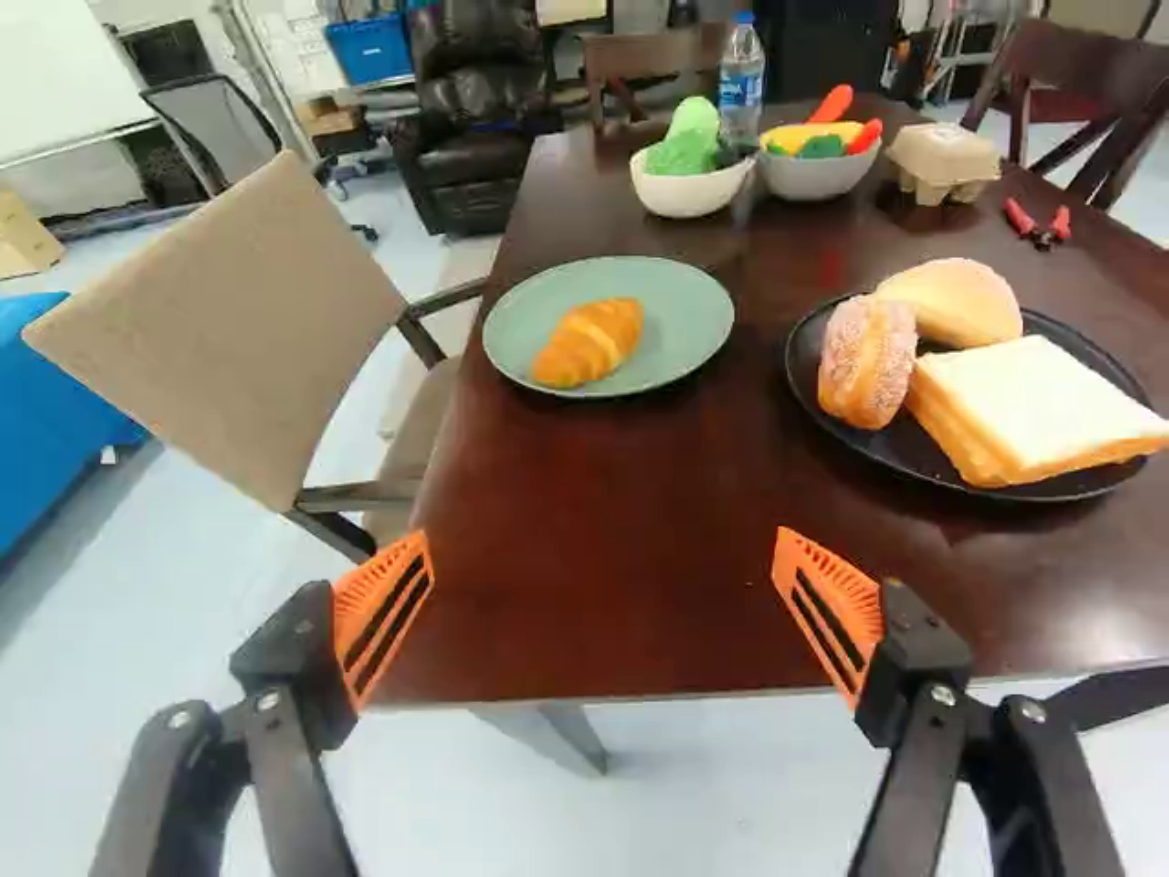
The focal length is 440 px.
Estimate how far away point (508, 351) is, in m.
0.437
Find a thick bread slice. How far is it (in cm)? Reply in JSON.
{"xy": [1042, 408], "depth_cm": 28.2}
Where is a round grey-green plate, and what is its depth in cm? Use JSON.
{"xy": [685, 327], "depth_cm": 43.8}
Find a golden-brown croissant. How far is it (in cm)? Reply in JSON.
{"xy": [594, 342], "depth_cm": 39.3}
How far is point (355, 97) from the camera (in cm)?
296.1
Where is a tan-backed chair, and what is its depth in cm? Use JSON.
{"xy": [238, 331], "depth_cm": 48.6}
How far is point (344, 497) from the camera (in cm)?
55.5
